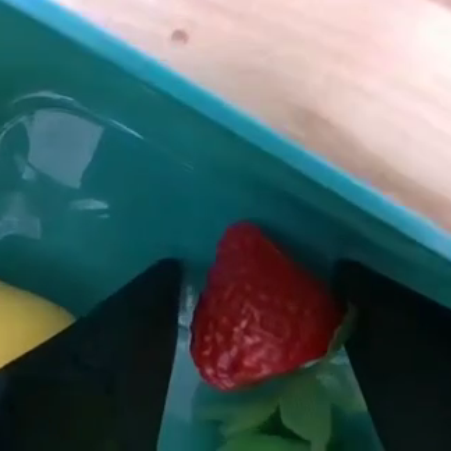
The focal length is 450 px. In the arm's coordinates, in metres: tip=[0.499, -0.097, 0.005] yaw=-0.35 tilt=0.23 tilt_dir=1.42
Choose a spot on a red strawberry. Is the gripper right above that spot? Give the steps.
Red strawberry: pixel (266, 312)
Where the gripper would land: (260, 283)
Offset right in the picture ~ 0.000 m
Offset up in the picture ~ 0.000 m
Picture right, in the arm's axes = (cos(yaw), sin(yaw)) = (cos(-0.35), sin(-0.35)) = (0.939, -0.343)
Picture up, in the arm's axes = (-sin(yaw), cos(yaw)) = (0.343, 0.939)
Move = offset right * picture right + offset up * picture up = 0.000 * (0.939, -0.343) + 0.000 * (0.343, 0.939) = (0.000, 0.000) m
New position = tip + move = (0.499, -0.097) + (0.000, 0.000) = (0.499, -0.097) m
Length of the move = sqrt(0.000**2 + 0.000**2) = 0.000 m
Lined up (within 0.02 m)? 0.000 < 0.02, so yes
